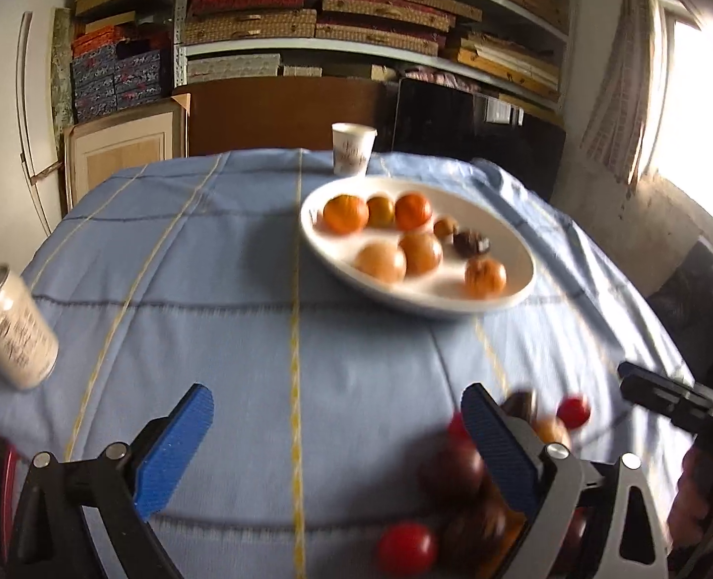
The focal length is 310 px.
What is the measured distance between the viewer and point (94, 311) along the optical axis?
0.203 meters

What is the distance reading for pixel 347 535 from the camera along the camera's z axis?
12.3 cm

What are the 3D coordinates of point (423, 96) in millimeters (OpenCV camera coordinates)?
(292, -804, 1069)

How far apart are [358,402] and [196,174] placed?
471 millimetres

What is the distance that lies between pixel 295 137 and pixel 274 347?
1.193 m

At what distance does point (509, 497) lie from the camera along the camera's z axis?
0.064 metres

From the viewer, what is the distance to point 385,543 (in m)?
0.106

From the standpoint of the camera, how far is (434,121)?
3.735 ft

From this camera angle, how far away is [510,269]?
12.18 inches

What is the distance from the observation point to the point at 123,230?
0.990 ft

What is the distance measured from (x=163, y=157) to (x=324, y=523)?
4.393ft

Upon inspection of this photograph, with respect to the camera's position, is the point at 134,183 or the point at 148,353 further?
the point at 134,183

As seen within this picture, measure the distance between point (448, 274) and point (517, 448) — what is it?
0.797 feet

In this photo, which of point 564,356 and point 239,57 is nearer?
point 564,356

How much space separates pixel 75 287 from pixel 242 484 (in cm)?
26.9

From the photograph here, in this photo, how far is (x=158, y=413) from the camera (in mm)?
155

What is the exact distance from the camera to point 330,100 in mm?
1101

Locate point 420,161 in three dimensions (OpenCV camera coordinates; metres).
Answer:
(0.138, -0.273, 0.603)

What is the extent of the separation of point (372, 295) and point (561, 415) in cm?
18.1

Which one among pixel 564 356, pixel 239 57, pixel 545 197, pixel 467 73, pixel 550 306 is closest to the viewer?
pixel 564 356

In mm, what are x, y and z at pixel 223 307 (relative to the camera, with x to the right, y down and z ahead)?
(-109, 14, 234)

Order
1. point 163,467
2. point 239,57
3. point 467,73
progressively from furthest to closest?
1. point 467,73
2. point 239,57
3. point 163,467
